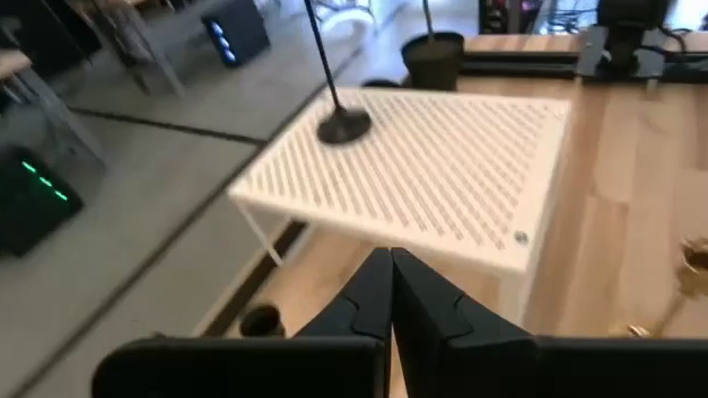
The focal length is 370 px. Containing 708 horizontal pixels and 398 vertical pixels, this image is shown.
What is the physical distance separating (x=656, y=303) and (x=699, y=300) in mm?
40

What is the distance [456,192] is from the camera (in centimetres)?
35.5

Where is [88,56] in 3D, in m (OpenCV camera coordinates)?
(-3.275, -1.757, 4.526)

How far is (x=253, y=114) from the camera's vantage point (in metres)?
2.883

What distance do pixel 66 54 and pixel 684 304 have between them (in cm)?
574.3

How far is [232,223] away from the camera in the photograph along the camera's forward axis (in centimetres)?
195.9

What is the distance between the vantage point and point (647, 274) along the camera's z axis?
16.03 inches

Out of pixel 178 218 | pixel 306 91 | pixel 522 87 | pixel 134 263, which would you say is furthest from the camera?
pixel 306 91

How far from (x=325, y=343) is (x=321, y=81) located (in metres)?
3.184

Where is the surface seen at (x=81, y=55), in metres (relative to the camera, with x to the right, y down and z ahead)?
(-3.304, -1.742, 4.454)

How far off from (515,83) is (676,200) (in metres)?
0.372

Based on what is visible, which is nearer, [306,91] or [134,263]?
[134,263]

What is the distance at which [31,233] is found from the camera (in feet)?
7.044

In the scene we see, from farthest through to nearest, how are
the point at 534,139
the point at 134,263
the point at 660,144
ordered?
the point at 134,263, the point at 660,144, the point at 534,139

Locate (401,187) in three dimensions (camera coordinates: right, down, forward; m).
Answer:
(0.049, -0.012, 0.380)

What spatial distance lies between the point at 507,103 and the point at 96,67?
232.10 inches

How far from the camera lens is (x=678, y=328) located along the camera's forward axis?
1.186 ft

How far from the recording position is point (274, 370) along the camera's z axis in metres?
0.035

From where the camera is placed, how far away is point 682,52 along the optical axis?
64.9 centimetres

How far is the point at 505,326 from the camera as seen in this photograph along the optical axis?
2.42 inches

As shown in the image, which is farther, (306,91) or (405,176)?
(306,91)

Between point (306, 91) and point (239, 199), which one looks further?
point (306, 91)

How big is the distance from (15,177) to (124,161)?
0.662m
